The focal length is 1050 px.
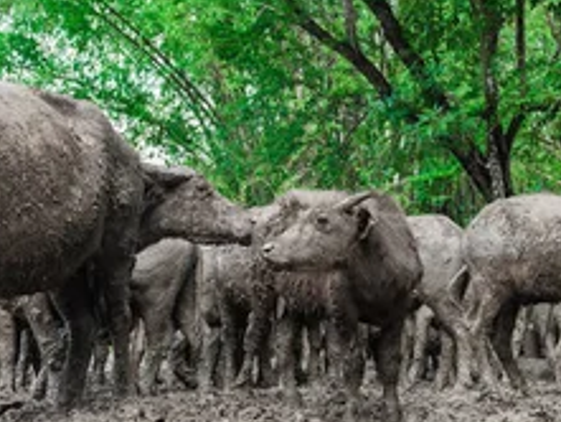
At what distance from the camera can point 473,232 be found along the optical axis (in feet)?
31.5

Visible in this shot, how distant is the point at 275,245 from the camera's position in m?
6.11

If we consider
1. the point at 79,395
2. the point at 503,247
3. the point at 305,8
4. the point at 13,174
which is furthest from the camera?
the point at 305,8

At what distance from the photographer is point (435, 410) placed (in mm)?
7274

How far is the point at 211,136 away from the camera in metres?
20.1

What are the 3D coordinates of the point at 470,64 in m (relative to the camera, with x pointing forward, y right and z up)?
(13.59, 2.47, 1.90)

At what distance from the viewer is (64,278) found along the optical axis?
6603 mm

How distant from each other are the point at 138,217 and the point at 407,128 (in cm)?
622

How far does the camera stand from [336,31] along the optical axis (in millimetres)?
15849

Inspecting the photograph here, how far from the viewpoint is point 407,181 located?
14.4 m

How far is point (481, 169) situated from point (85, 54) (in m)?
10.9

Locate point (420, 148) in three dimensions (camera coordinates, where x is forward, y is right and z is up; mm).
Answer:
(14572, 1939, 868)

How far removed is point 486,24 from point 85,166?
757 centimetres

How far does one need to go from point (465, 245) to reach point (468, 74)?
13.5ft

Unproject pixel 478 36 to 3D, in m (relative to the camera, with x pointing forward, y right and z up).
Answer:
(13.40, 2.54, 2.23)

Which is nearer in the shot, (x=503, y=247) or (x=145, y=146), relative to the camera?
(x=503, y=247)

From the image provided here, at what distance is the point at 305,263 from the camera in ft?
19.9

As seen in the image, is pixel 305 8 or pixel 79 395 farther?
pixel 305 8

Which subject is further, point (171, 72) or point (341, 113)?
point (171, 72)

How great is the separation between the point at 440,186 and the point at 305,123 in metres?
2.44

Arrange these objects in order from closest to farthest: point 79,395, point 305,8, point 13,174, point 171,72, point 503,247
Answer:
point 13,174 < point 79,395 < point 503,247 < point 305,8 < point 171,72

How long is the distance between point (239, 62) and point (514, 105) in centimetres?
535

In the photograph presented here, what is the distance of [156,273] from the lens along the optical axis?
9.96 metres
